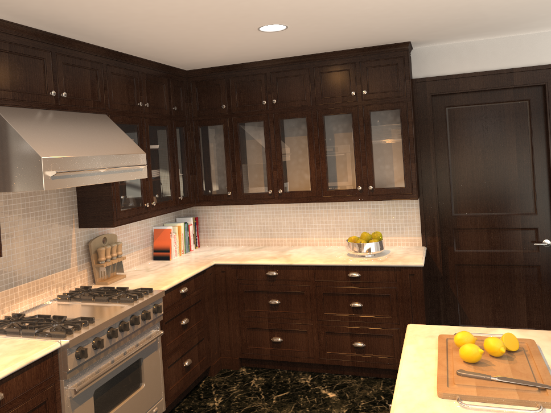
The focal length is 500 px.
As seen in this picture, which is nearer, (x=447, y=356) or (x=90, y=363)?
(x=447, y=356)

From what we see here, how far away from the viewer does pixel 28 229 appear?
3176mm

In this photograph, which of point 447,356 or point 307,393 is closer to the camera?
point 447,356

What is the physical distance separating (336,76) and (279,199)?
1.16m

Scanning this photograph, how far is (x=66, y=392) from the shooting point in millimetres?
2639

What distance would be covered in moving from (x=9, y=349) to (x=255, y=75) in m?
2.79

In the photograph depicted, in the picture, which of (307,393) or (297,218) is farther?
(297,218)

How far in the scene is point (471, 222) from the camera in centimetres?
427

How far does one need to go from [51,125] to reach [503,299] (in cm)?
370

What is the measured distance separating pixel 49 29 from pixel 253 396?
2.88 m

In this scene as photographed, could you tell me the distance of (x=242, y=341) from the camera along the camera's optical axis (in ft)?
14.2

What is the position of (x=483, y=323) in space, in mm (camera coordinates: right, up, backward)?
(1749, -975, -4359)

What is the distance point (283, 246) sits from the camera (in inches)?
186

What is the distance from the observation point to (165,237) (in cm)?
444

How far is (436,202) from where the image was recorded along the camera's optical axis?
4.26 m

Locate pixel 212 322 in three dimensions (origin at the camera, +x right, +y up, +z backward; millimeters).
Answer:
(-519, -952, -4255)

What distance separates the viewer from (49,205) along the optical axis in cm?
335

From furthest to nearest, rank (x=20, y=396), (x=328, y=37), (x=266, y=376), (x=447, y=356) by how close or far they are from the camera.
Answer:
1. (x=266, y=376)
2. (x=328, y=37)
3. (x=20, y=396)
4. (x=447, y=356)

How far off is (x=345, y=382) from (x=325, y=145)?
6.11 feet

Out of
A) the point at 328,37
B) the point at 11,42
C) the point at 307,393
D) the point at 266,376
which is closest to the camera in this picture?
the point at 11,42

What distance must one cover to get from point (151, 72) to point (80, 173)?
151 cm

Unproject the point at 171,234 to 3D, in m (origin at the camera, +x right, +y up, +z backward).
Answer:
(-0.92, -0.24, -4.47)

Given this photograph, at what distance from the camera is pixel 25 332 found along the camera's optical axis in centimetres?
271
